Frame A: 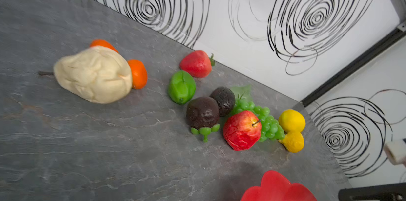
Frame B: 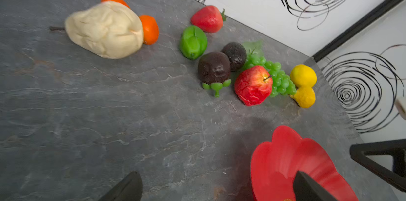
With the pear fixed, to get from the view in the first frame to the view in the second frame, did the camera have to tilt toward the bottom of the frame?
yes
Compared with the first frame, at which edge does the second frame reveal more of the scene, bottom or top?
bottom
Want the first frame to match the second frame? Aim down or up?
down
